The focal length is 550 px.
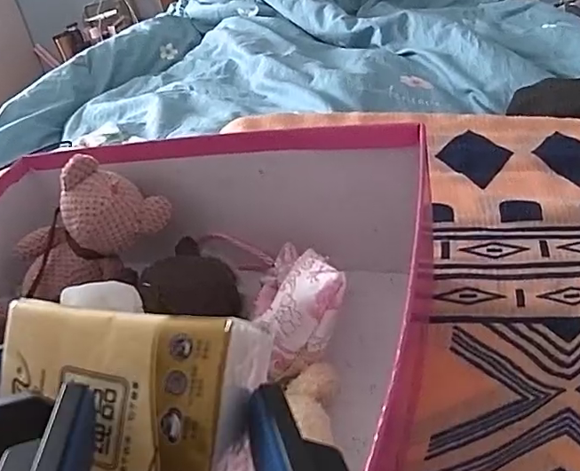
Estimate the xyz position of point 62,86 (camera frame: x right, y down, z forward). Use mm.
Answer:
(-533, -369, 1202)

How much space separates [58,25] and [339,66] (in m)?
2.219

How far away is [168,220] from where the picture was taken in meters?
0.364

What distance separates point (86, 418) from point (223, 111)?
857 mm

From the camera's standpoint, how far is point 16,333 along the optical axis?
13.4 cm

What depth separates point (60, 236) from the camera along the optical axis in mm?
342

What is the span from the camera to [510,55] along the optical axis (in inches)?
35.16

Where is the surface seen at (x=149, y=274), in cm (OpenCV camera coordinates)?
(-8.1, 2.2, 30.7)

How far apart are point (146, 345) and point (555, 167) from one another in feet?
1.249

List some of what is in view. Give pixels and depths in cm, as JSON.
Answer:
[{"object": "box", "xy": [408, 328], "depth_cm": 18.4}]

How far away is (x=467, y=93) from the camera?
34.41 inches

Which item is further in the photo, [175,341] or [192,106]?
[192,106]

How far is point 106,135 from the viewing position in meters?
0.881

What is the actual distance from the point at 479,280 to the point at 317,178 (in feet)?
0.396

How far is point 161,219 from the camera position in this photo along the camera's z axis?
33.2cm

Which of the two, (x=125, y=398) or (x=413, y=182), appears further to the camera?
(x=413, y=182)

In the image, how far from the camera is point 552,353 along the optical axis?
0.276 meters

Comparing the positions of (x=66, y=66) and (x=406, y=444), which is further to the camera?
(x=66, y=66)
